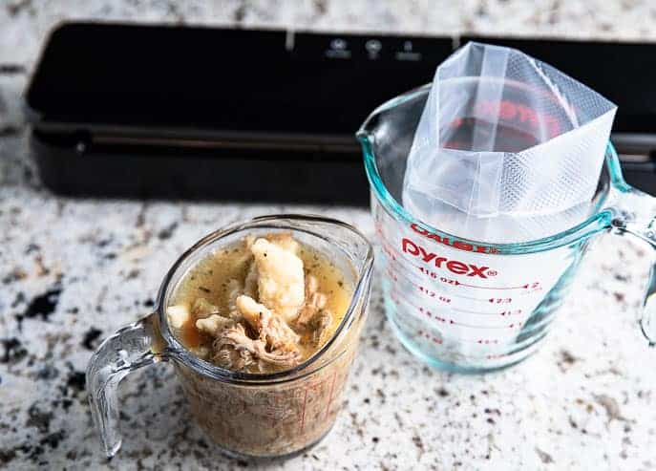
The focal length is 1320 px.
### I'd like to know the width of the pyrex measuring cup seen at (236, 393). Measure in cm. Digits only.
10.0

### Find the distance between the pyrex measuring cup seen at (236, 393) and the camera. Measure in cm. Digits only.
57.3

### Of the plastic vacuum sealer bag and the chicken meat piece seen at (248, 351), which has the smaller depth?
chicken meat piece

